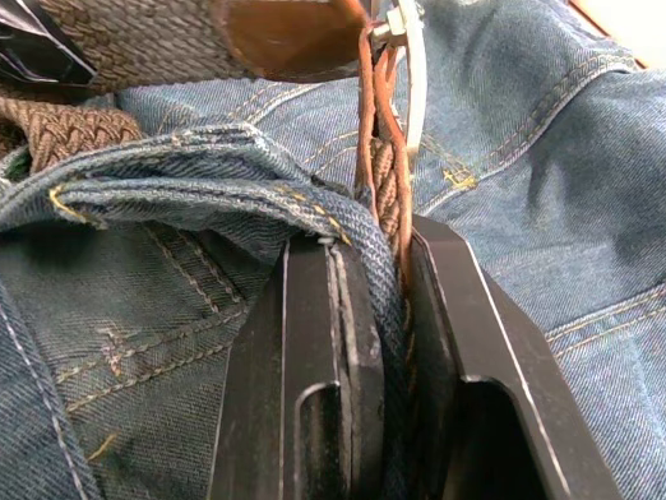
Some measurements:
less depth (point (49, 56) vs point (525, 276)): point (49, 56)
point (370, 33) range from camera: 86 millimeters
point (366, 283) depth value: 70 millimeters
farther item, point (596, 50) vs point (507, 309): point (596, 50)
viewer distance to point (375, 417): 61 millimeters
